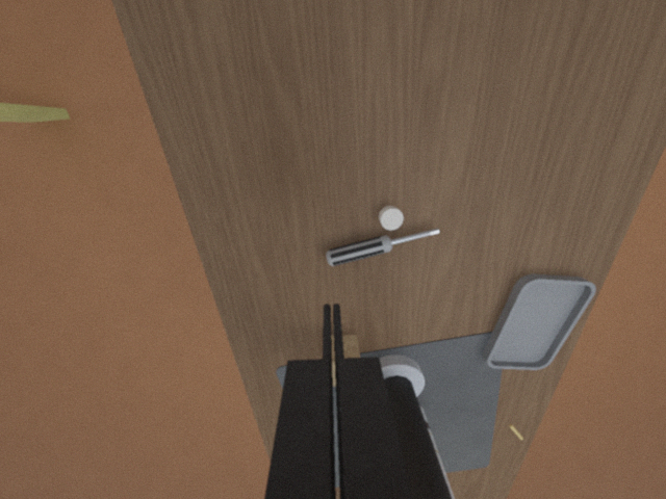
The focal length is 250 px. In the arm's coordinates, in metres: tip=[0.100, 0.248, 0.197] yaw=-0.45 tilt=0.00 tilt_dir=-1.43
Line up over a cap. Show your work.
Cap: at (390, 217)
Spot straight below the gripper: (328, 207)
Offset right in the image ~ 0.067 m
Offset up in the image ~ -0.010 m
Image right, in the arm's axes = (cos(yaw), sin(yaw)) = (cos(-0.45), sin(-0.45)) = (0.900, -0.435)
Image up, in the arm's axes = (-sin(yaw), cos(yaw)) = (0.435, 0.900)
Move = offset right * image right + offset up * image up = 0.067 * (0.900, -0.435) + (-0.010) * (0.435, 0.900) = (0.056, -0.038) m
Goal = tip + move = (0.100, 0.248) + (0.056, -0.038) = (0.156, 0.210) m
Length of the move = sqrt(0.056**2 + (-0.038)**2) = 0.068 m
Already lined up (within 0.02 m)? 0.068 >= 0.02, so no
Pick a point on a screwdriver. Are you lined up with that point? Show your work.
Screwdriver: at (369, 247)
Spot straight below the gripper: (328, 207)
Offset right in the image ~ 0.045 m
Offset up in the image ~ -0.042 m
Image right, in the arm's axes = (cos(yaw), sin(yaw)) = (cos(-0.45), sin(-0.45)) = (0.900, -0.435)
Image up, in the arm's axes = (-sin(yaw), cos(yaw)) = (0.435, 0.900)
Move = offset right * image right + offset up * image up = 0.045 * (0.900, -0.435) + (-0.042) * (0.435, 0.900) = (0.022, -0.057) m
Goal = tip + move = (0.100, 0.248) + (0.022, -0.057) = (0.122, 0.191) m
Length of the move = sqrt(0.022**2 + (-0.057)**2) = 0.061 m
Lined up (within 0.02 m)? 0.061 >= 0.02, so no
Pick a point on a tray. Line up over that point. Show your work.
Tray: at (537, 320)
Spot straight below the gripper: (328, 207)
Offset right in the image ~ 0.280 m
Offset up in the image ~ -0.167 m
Image right, in the arm's axes = (cos(yaw), sin(yaw)) = (cos(-0.45), sin(-0.45)) = (0.900, -0.435)
Image up, in the arm's axes = (-sin(yaw), cos(yaw)) = (0.435, 0.900)
Move = offset right * image right + offset up * image up = 0.280 * (0.900, -0.435) + (-0.167) * (0.435, 0.900) = (0.179, -0.272) m
Goal = tip + move = (0.100, 0.248) + (0.179, -0.272) = (0.279, -0.024) m
Length of the move = sqrt(0.179**2 + (-0.272)**2) = 0.326 m
Already lined up (within 0.02 m)? 0.326 >= 0.02, so no
